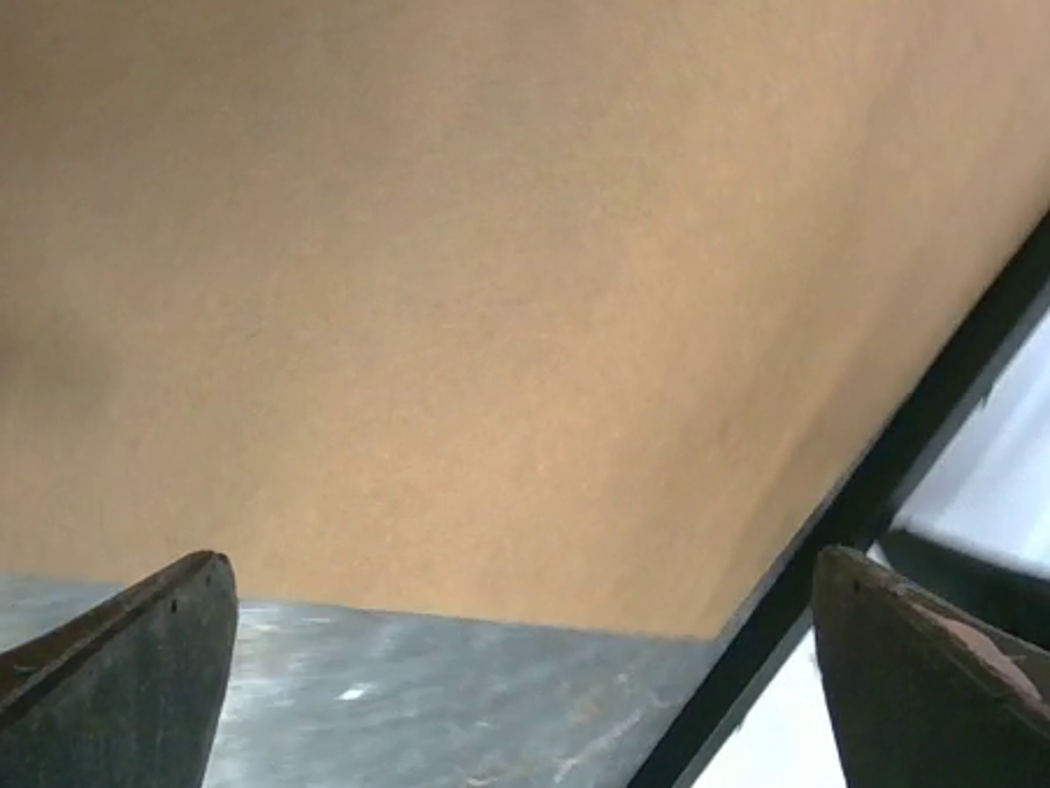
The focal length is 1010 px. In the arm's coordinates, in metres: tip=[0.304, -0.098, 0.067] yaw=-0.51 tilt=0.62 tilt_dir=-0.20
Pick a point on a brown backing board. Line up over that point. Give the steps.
Brown backing board: at (470, 208)
Where the gripper would land: (341, 373)
Gap right in the picture ~ 0.028 m
Gap up in the picture ~ 0.026 m
Picture right, in the arm's axes = (cos(yaw), sin(yaw)) = (cos(-0.51), sin(-0.51)) = (0.873, -0.488)
Picture up, in the arm's axes = (-sin(yaw), cos(yaw)) = (0.488, 0.873)
Move = gap right * picture right + gap up * picture up = 0.028 * (0.873, -0.488) + 0.026 * (0.488, 0.873) = (0.037, 0.009) m
Goal = tip + move = (0.304, -0.098) + (0.037, 0.009) = (0.341, -0.089) m
Length of the move = sqrt(0.037**2 + 0.009**2) = 0.038 m
Already lined up (within 0.02 m)? 0.038 >= 0.02, so no
